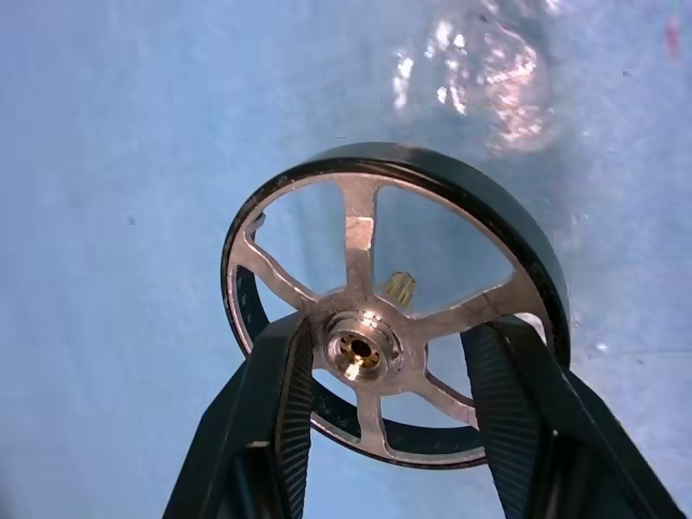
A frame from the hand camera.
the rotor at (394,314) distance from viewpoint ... 94 mm
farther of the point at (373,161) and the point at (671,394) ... The point at (671,394)
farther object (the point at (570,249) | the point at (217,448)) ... The point at (570,249)
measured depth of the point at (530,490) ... 67 mm
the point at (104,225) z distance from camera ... 257 mm
